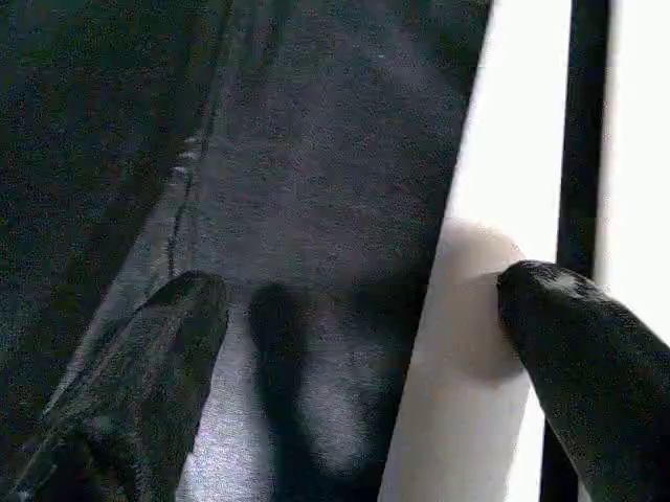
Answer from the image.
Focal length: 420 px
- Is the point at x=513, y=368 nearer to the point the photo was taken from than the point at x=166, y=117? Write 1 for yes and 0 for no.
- 1
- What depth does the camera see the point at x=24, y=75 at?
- 173mm.
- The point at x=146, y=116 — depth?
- 167mm.
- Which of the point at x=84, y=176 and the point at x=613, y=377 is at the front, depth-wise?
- The point at x=613, y=377.
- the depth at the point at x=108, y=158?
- 160mm.
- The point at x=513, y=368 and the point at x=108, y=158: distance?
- 157mm.
